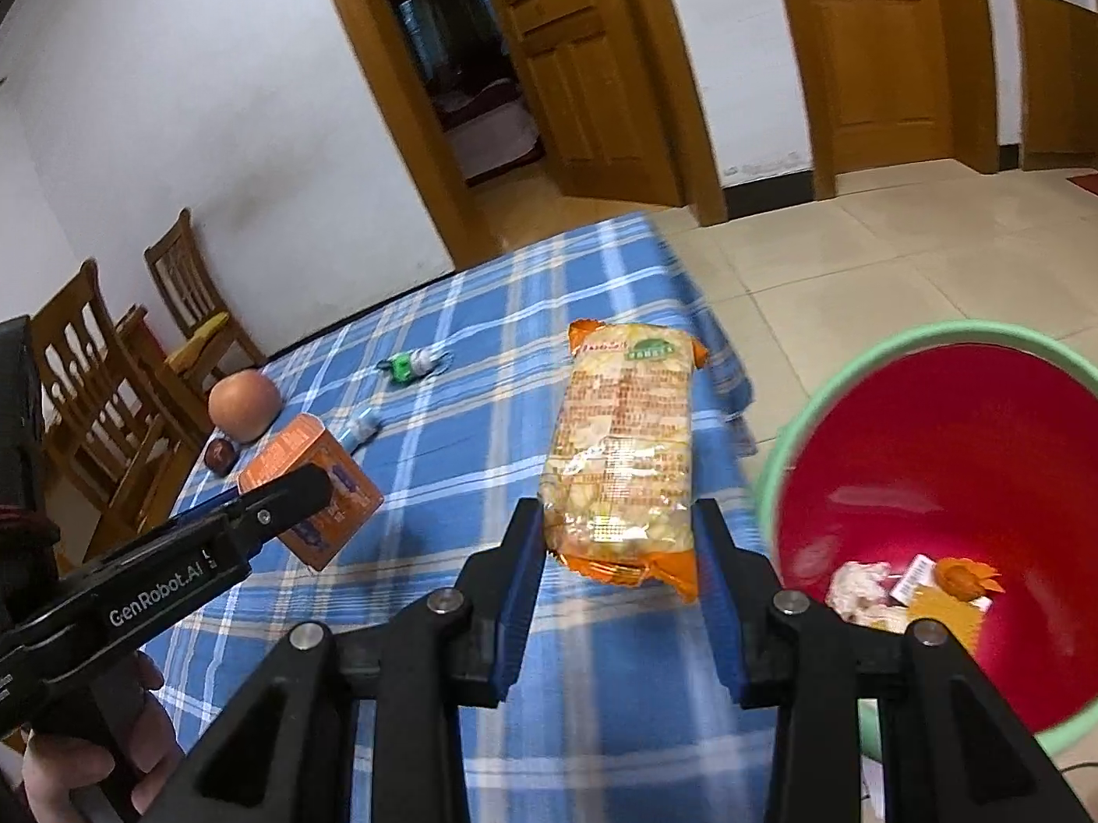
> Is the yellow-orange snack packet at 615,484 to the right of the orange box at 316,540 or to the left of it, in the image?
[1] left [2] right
2
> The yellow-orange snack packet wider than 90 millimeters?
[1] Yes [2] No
2
